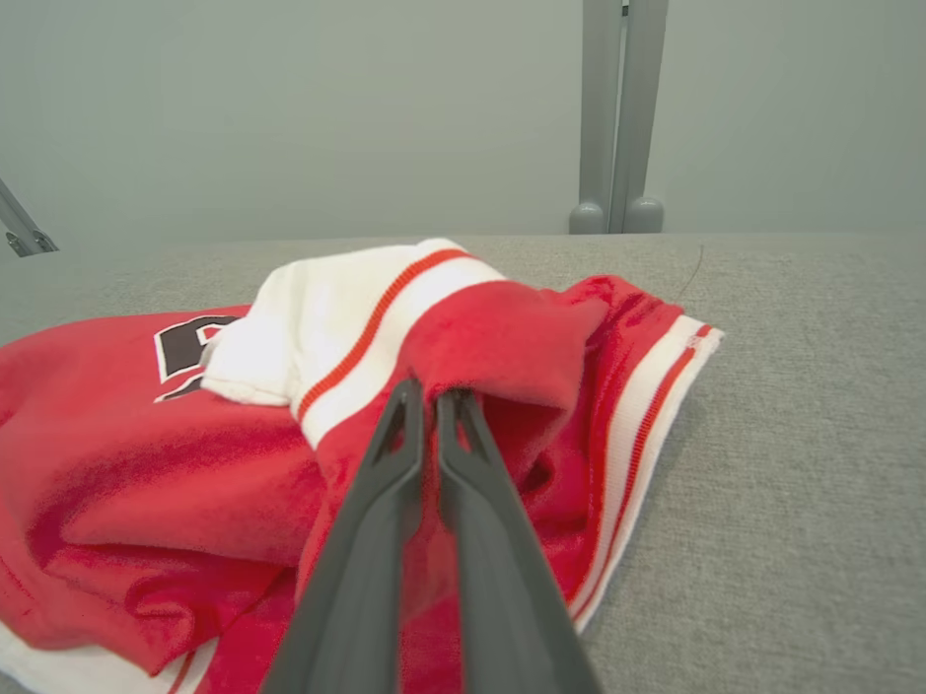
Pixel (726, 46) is 3.6 centimetres above the table.
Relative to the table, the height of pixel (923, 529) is 0.0 centimetres.
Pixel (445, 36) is 7.8 centimetres above the table.
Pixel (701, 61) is 2.5 centimetres above the table.
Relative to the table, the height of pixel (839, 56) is 2.1 centimetres.
